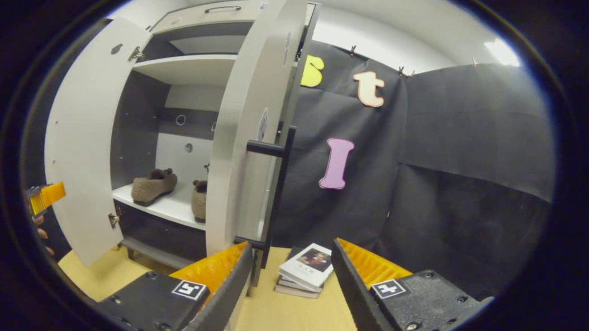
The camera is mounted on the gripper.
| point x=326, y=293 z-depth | 50.8 centimeters. |
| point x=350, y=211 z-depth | 90.2 centimeters. |
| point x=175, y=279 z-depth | 5.9 centimeters. |
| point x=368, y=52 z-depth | 81.6 centimeters. |
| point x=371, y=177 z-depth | 88.6 centimeters. |
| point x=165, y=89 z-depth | 51.7 centimeters. |
